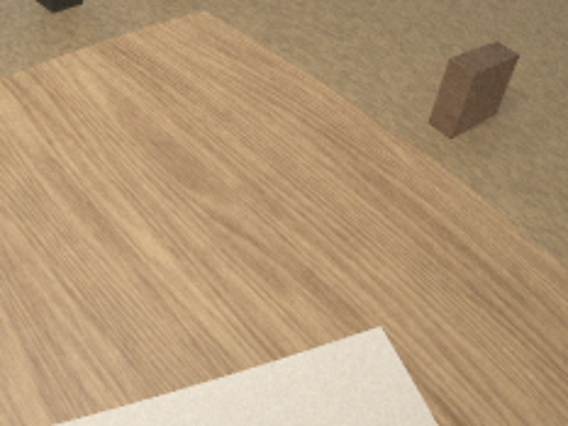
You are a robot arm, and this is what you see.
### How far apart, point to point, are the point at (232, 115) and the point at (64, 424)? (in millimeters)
~365mm

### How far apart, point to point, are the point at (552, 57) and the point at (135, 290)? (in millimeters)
~2603mm

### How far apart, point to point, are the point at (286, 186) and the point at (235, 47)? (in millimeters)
~266mm

